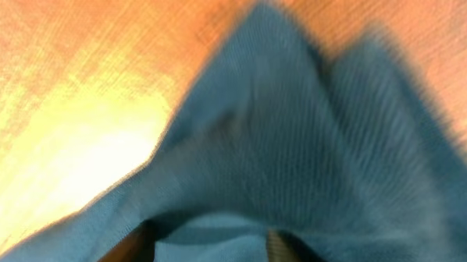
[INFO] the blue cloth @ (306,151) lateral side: Right
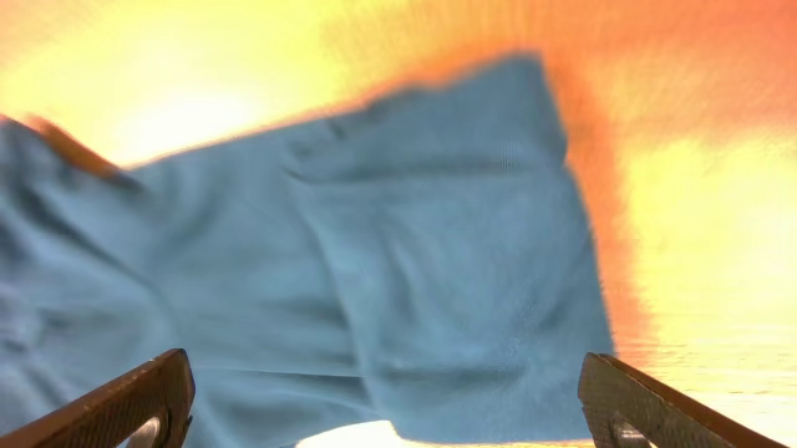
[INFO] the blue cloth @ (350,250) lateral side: Left
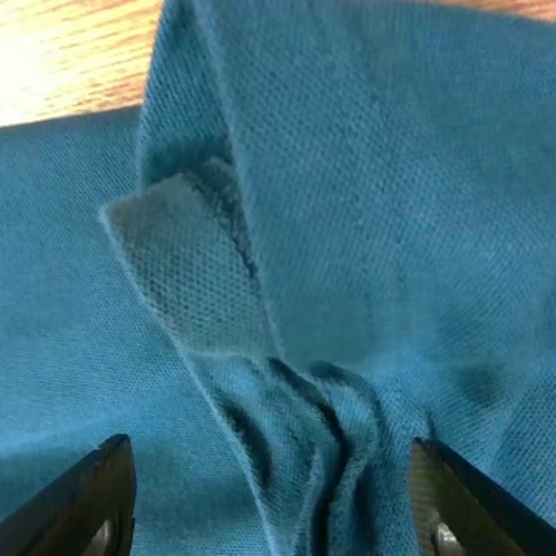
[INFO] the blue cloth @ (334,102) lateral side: Right
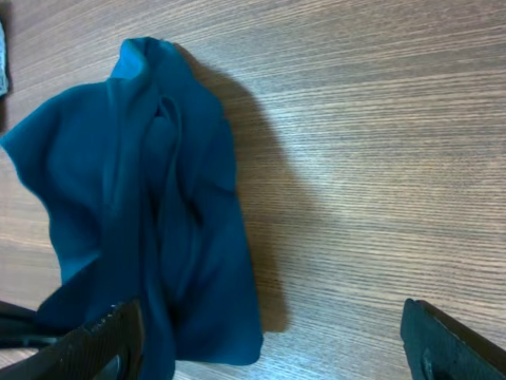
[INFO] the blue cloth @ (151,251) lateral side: Left
